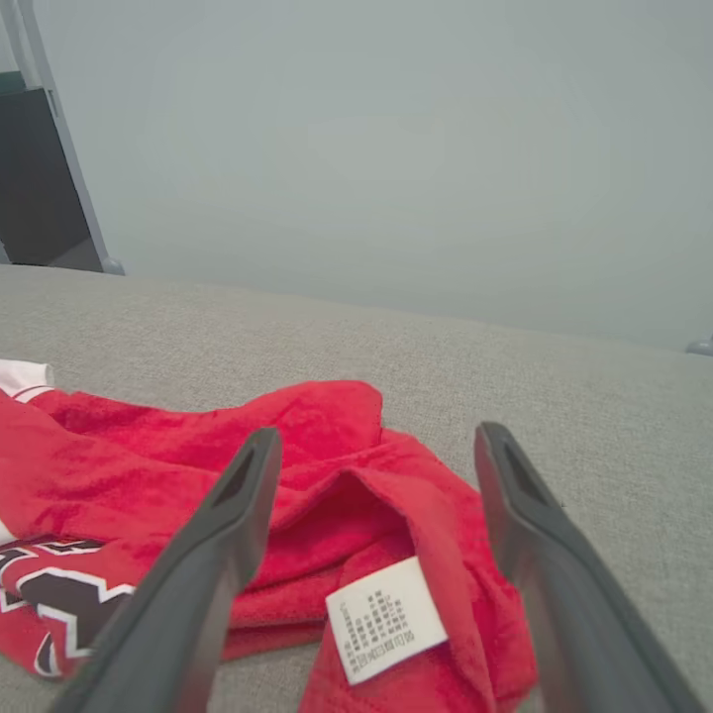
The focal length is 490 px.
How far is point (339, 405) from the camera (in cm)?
24.6
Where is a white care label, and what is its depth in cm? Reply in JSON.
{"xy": [382, 612], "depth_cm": 14.3}
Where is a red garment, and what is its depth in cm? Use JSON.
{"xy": [87, 473], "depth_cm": 21.0}
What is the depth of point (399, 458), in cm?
22.2
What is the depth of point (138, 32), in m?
0.629
